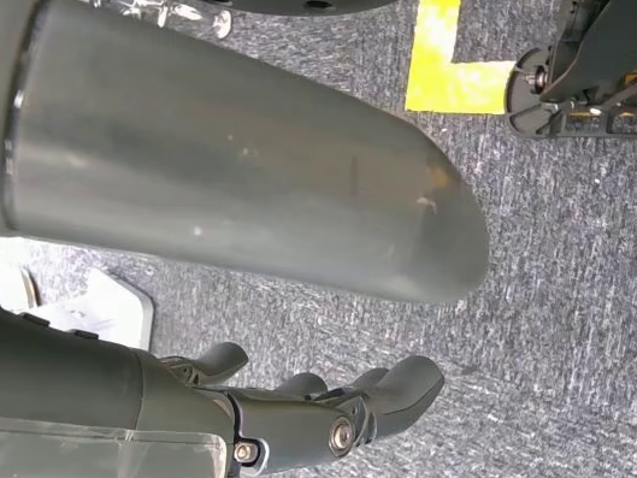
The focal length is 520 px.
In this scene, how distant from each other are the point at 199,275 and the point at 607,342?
731 mm

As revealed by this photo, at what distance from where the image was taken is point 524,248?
0.603 meters

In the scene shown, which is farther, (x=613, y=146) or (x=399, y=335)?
(x=399, y=335)

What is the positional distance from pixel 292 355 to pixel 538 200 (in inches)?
18.23

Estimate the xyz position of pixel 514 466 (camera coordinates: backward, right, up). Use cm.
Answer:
(-61.8, 23.4, -27.2)

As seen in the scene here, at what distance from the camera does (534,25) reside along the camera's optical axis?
588 millimetres

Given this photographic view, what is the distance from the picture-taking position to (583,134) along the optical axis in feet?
1.741

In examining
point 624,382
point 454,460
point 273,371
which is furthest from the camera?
point 273,371

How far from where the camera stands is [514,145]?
606mm

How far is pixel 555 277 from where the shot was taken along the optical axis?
58.1 cm

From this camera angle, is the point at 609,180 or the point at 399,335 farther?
the point at 399,335

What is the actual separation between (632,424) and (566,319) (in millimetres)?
120

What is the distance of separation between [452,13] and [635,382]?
0.469 metres

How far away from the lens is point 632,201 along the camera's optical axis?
0.528m

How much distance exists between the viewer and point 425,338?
0.694 meters

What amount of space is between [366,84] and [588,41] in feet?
1.438

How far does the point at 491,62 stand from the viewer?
2.045ft

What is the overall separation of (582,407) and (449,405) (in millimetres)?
161

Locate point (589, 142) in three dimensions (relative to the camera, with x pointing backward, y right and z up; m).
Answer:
(-0.554, 0.284, 0.101)

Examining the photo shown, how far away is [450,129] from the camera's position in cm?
65.9

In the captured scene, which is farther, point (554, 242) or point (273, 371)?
point (273, 371)

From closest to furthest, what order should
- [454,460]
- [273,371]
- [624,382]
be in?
[624,382] → [454,460] → [273,371]

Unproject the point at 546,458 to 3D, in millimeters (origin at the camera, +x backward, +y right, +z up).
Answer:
(-593, 260, -251)
